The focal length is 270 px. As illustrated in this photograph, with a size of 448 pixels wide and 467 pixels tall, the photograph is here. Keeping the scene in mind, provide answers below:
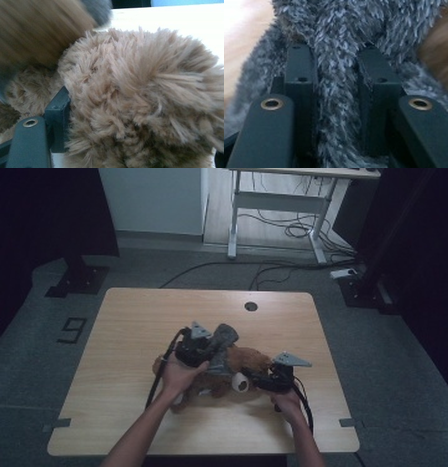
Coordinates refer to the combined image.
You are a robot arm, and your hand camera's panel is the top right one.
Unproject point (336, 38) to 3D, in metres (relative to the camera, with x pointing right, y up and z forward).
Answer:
(0.000, 0.017, 0.100)

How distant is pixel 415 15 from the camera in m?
0.11

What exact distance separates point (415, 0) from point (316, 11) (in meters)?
0.04

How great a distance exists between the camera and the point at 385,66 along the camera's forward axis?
9.2 centimetres

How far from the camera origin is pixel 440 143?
63mm

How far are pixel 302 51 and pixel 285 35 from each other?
0.02m

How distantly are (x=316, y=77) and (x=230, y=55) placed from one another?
205mm

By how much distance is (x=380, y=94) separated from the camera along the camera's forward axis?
0.271ft

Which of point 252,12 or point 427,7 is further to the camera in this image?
point 252,12

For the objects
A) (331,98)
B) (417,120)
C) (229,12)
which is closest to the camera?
(417,120)

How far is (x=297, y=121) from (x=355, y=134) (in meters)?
0.02

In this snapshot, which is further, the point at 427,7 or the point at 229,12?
the point at 229,12

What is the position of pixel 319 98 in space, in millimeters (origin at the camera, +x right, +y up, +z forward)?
(-6, -5, 93)

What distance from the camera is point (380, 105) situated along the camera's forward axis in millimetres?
84

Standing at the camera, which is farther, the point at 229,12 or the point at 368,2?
the point at 229,12

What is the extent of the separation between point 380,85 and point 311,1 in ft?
0.17

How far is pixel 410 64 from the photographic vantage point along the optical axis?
12.0 centimetres

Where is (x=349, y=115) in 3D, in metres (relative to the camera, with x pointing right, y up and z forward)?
(0.004, -0.010, 0.092)

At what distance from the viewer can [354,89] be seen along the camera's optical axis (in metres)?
0.10

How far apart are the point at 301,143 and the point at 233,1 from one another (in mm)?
275

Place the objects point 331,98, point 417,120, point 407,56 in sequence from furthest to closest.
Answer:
point 407,56
point 331,98
point 417,120

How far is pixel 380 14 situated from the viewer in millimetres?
105

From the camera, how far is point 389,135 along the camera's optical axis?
85 mm
